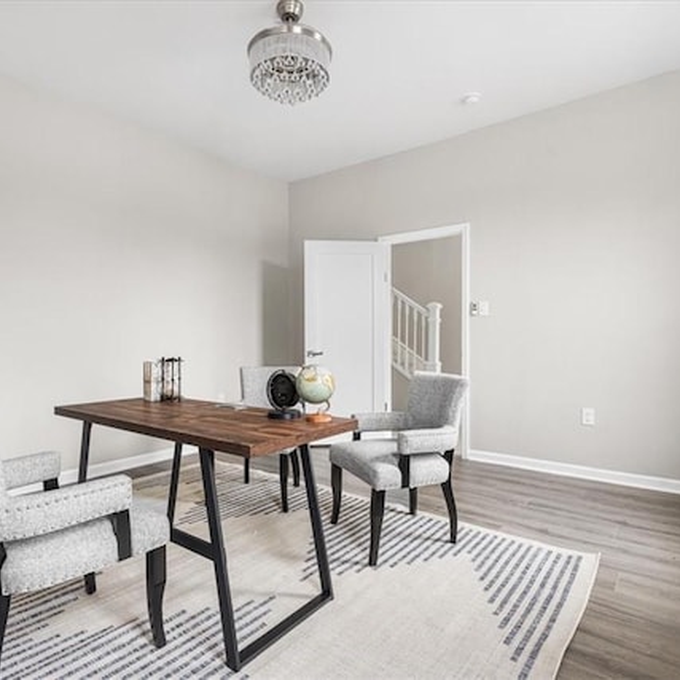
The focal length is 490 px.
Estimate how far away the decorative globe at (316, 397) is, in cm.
196.6
